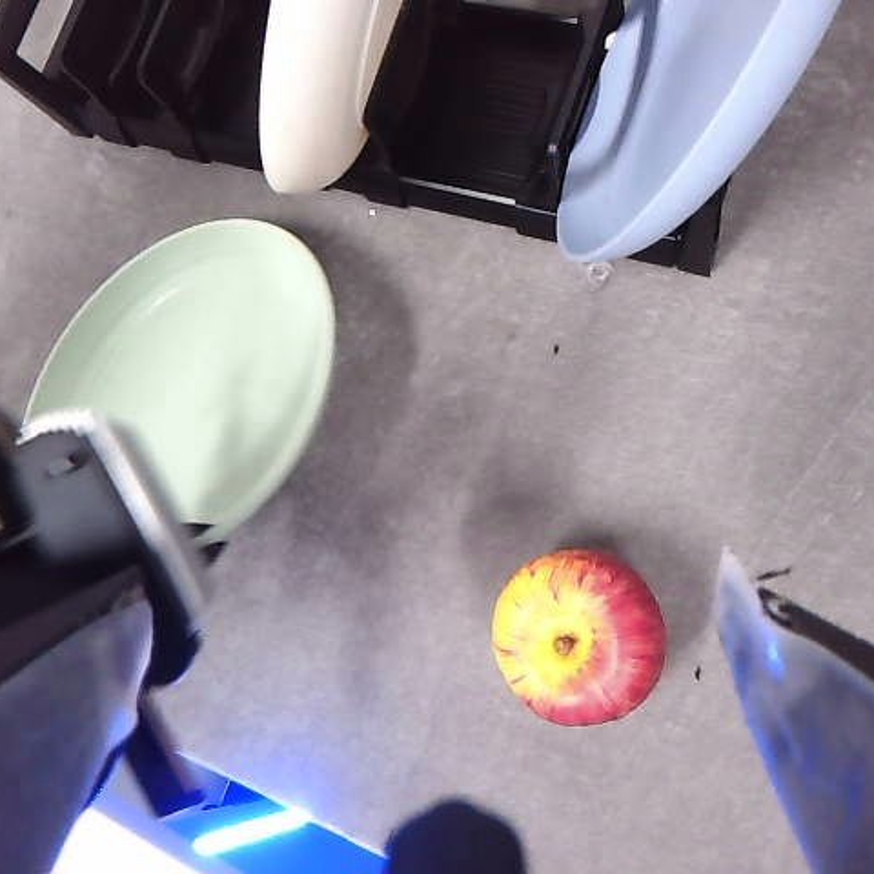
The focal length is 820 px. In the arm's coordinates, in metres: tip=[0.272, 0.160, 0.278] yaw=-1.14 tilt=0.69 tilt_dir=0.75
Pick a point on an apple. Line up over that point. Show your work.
Apple: pixel (578, 638)
Spot straight below the gripper: (566, 637)
Gap right in the image ≈ 0.004 m
Gap up in the image ≈ 0.000 m
Image right, in the arm's axes = (cos(yaw), sin(yaw)) = (cos(-1.14), sin(-1.14)) = (0.418, -0.909)
Image up, in the arm's axes = (-sin(yaw), cos(yaw)) = (0.909, 0.418)
Move = gap right × image right + gap up × image up = 0.004 × (0.418, -0.909) + 0.000 × (0.909, 0.418) = (0.002, -0.004) m
New position = tip + move = (0.272, 0.160) + (0.002, -0.004) = (0.274, 0.156) m
Length of the move = √(0.002² + (-0.004)²) = 0.004 m
Already lined up (within 0.02 m)? 0.004 < 0.02, so yes
